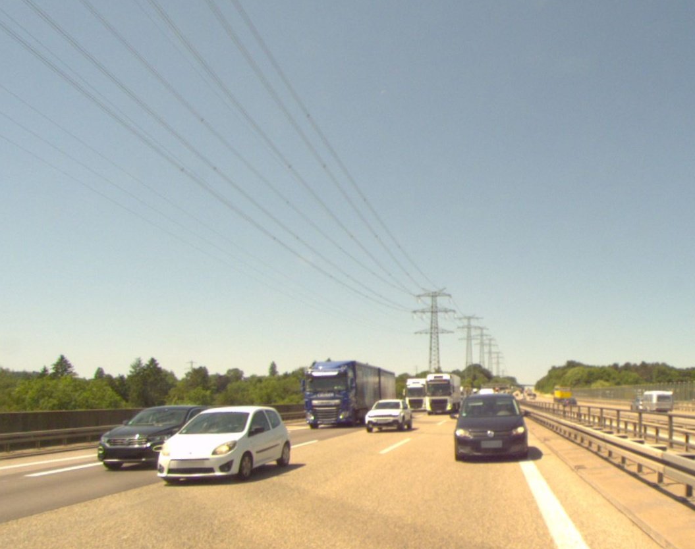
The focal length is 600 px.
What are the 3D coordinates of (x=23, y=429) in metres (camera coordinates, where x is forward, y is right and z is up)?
(23.79, -11.05, -5.68)

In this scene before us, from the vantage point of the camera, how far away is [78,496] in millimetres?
12177

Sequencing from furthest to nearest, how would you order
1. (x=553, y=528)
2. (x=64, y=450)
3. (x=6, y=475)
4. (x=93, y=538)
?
1. (x=64, y=450)
2. (x=6, y=475)
3. (x=93, y=538)
4. (x=553, y=528)

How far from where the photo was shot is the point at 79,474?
1595 cm

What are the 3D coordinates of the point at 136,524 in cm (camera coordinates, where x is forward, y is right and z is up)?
(896, -293, -358)

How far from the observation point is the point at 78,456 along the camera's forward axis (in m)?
21.9

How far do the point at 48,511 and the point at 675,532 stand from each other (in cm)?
979

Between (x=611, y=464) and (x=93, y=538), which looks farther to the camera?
(x=611, y=464)

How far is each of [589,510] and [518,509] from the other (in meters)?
1.04

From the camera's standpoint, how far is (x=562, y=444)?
55.1 feet

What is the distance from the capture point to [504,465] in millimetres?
13110

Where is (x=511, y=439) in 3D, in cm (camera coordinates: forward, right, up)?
(1284, 374, -366)

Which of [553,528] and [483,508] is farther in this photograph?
[483,508]

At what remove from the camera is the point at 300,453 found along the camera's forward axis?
62.5 feet

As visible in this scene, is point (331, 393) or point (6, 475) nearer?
point (6, 475)

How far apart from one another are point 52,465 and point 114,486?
691 centimetres

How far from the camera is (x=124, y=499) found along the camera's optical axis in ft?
37.7

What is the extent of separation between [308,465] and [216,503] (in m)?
5.31

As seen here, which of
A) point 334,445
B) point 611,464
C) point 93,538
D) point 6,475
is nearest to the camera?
point 93,538

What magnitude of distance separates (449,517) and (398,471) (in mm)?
5345

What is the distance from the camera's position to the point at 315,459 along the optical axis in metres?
17.0

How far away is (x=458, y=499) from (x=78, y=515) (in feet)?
19.5

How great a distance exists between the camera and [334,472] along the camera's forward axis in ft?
44.7
